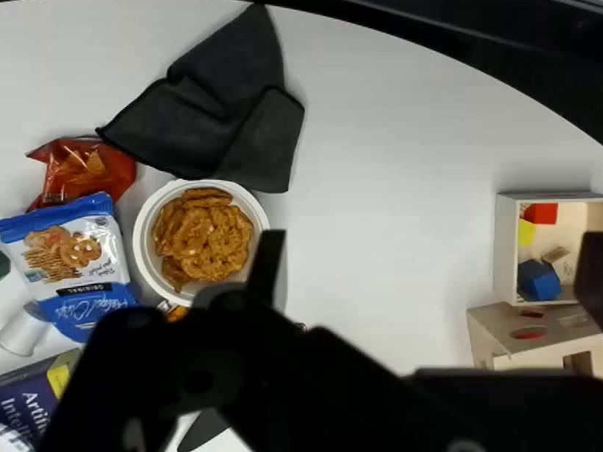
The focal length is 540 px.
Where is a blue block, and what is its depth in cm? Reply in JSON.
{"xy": [538, 281], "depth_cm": 68.0}
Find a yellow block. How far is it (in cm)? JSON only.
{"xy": [525, 228], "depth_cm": 70.3}
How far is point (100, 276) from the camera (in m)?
0.64
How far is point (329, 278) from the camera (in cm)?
70.0
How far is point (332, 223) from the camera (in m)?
0.69
